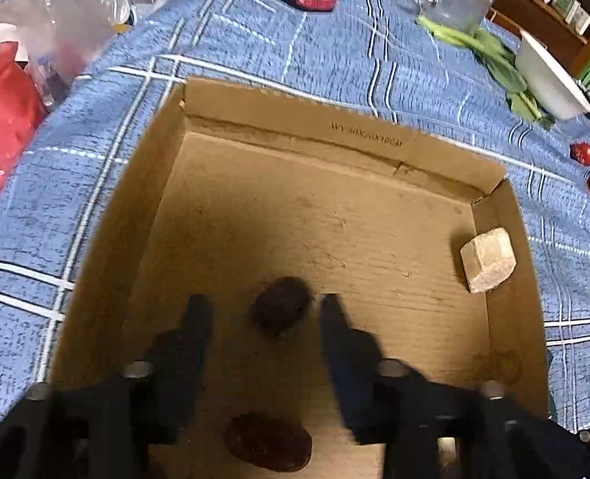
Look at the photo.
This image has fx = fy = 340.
Between the surface at (226, 192) and the surface at (183, 393), the object deeper in the scene is the surface at (226, 192).
Between the surface at (116, 264) and the surface at (337, 109), the object deeper in the scene is the surface at (337, 109).
Relative to the camera, the surface at (345, 229) sits at a depth of 17.4 cm.
The range from the camera to the surface at (136, 46) is 18.9 cm.
Seen from the camera, the surface at (490, 316) lies at a depth of 17.6 cm.
Measured in 3D, the distance from the surface at (337, 109) to the surface at (183, 393) is 14.4 cm.
